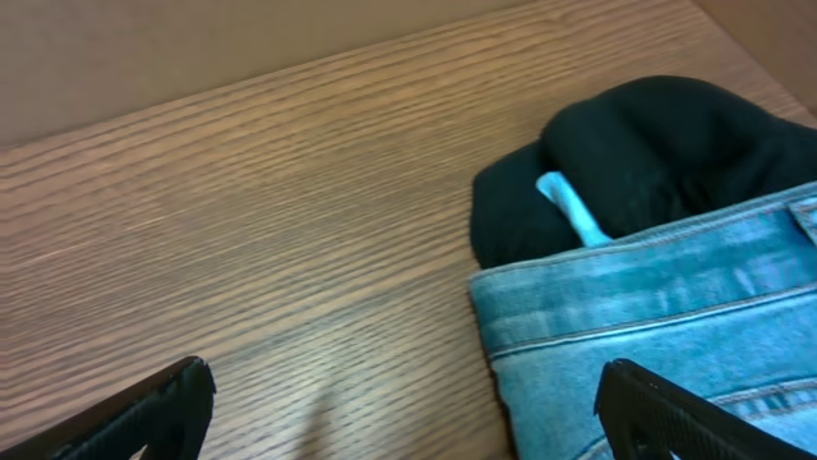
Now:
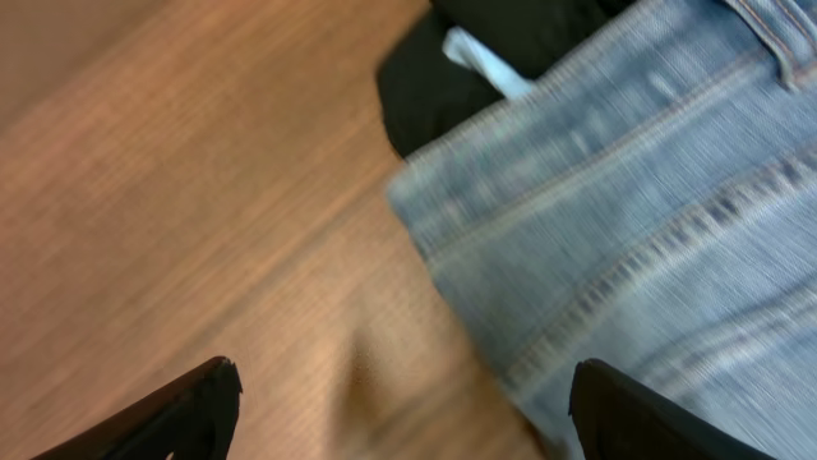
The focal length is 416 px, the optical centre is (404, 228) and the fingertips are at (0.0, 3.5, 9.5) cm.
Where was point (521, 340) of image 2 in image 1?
[572, 452]
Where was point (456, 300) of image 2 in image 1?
[522, 397]
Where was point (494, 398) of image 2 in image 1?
out of view
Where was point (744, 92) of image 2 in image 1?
[808, 307]
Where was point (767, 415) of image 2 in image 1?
out of view
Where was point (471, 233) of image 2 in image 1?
[552, 343]
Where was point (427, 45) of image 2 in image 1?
[524, 173]
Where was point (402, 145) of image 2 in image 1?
[483, 247]
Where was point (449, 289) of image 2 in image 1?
[518, 385]
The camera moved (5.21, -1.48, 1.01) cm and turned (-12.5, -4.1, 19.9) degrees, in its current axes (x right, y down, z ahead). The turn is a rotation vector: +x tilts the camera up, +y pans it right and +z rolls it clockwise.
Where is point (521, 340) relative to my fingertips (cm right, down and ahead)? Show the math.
Match in image 1: (572, 452)
Lens distortion: small
Corrected for the turn = (572, 452) rotated by (12.5, 4.1, -19.9) degrees = (643, 283)
Parallax in x = 643 - 521 = 122 px
Pixels from centre = 643 - 404 = 239 px
Depth = (focal length × move right - pixels from centre × move ahead) / parallax = (416 × 5.21 - 239 × 1.01) / 122 = (2167.36 - 241.39) / 122 = 1925.97 / 122 = 15.8 cm
Right of the camera = (x - centre x) × depth / focal length = (521 - 404) × 15.8 / 416 = 4.4 cm
Down from the camera = (y - centre y) × depth / focal length = (340 - 228) × 15.8 / 416 = 4.3 cm
From the fingertips = (right, down, depth) - fingertips = (4.4, 4.3, 15.8) - (0.0, 3.5, 9.5) = (4.4, 0.8, 6.3) cm
Between the fingers? no
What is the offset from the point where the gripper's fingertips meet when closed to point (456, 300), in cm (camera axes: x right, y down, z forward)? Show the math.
Match in image 1: (522, 397)
Lens distortion: small
Corrected for the turn = (522, 397) rotated by (12.5, 4.1, -19.9) degrees = (582, 250)
Parallax in x = 582 - 456 = 126 px
Pixels from centre = 582 - 404 = 178 px
Depth = (focal length × move right - pixels from centre × move ahead) / parallax = (416 × 5.21 - 178 × 1.01) / 126 = (2167.36 - 179.78) / 126 = 1987.58 / 126 = 15.8 cm
Right of the camera = (x - centre x) × depth / focal length = (456 - 404) × 15.8 / 416 = 2.0 cm
Down from the camera = (y - centre y) × depth / focal length = (300 - 228) × 15.8 / 416 = 2.7 cm
From the fingertips = (right, down, depth) - fingertips = (2.0, 2.7, 15.8) - (0.0, 3.5, 9.5) = (2.0, -0.8, 6.3) cm
Between the fingers? no
